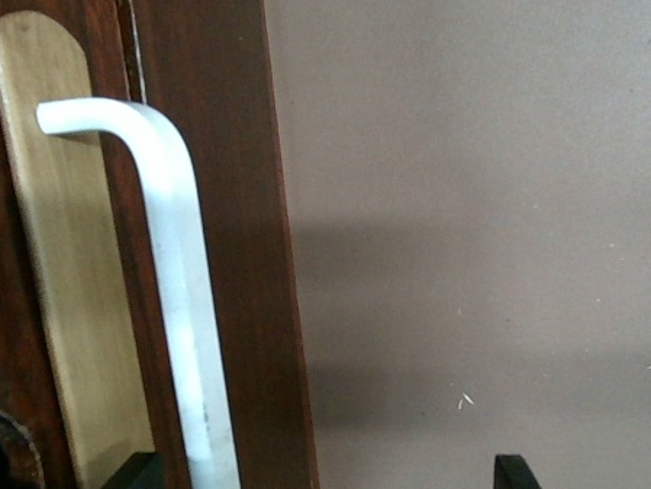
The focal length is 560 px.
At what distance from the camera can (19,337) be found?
13.2 cm

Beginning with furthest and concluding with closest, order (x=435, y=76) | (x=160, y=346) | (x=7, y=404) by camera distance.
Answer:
(x=435, y=76) → (x=160, y=346) → (x=7, y=404)

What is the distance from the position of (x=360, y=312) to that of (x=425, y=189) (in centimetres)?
7.1

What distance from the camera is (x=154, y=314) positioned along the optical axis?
0.570 ft

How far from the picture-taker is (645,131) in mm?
234

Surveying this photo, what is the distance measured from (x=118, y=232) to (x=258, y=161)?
107 millimetres

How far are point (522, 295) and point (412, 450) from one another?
10.2 cm

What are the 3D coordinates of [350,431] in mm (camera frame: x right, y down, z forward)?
(13, 102, 300)

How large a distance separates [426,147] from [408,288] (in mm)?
69

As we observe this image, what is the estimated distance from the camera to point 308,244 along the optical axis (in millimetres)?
289

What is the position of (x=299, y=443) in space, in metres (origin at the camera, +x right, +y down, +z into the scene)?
(-0.013, 0.102, 0.286)

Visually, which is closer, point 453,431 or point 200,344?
point 200,344

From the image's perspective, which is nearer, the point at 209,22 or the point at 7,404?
the point at 7,404

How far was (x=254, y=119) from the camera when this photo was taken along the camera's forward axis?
0.849 feet

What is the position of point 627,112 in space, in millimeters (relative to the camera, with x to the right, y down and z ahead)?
(130, -57, 235)

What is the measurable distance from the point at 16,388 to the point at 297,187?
6.96 inches

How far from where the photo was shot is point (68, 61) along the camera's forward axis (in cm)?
15.1

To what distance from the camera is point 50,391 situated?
0.139 meters

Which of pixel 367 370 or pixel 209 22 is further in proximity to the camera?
pixel 367 370

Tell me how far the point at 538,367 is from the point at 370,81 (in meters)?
0.159

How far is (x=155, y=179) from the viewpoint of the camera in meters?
0.134

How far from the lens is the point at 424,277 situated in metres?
0.274

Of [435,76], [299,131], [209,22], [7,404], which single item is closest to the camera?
[7,404]
